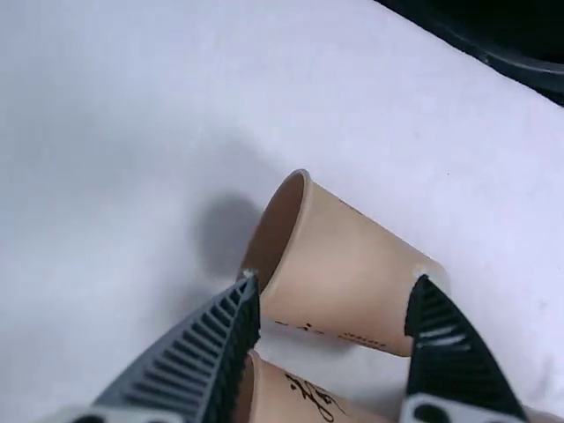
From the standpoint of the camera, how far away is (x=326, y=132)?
8.63 inches

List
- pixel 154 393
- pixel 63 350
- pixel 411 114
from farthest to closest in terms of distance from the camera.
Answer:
pixel 411 114
pixel 63 350
pixel 154 393

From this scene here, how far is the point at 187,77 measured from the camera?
208 millimetres

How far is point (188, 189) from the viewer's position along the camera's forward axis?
0.204m

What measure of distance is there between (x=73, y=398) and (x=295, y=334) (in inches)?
4.25

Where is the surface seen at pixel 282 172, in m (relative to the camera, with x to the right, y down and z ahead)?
(0.005, -0.018, 0.215)

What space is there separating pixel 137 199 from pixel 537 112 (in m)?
0.238

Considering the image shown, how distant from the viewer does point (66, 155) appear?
0.193 meters

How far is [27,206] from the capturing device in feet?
0.615

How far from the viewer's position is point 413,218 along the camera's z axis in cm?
22.7

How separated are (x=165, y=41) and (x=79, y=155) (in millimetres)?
72

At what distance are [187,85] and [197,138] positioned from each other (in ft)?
0.093

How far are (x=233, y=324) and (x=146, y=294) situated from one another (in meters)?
0.102

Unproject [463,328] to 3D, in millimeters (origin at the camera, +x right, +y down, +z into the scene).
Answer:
(46, 29, 97)

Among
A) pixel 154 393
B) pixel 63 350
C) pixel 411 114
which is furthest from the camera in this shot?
pixel 411 114

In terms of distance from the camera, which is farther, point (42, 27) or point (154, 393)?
point (42, 27)

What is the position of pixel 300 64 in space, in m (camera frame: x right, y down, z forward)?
(0.015, -0.077, 0.217)

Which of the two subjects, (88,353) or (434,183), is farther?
(434,183)

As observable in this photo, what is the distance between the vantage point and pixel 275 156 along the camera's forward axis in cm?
21.4

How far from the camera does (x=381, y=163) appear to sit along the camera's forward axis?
22.4cm

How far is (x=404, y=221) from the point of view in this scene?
226 millimetres

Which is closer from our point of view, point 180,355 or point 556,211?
point 180,355

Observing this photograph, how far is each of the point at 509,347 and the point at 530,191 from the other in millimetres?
92
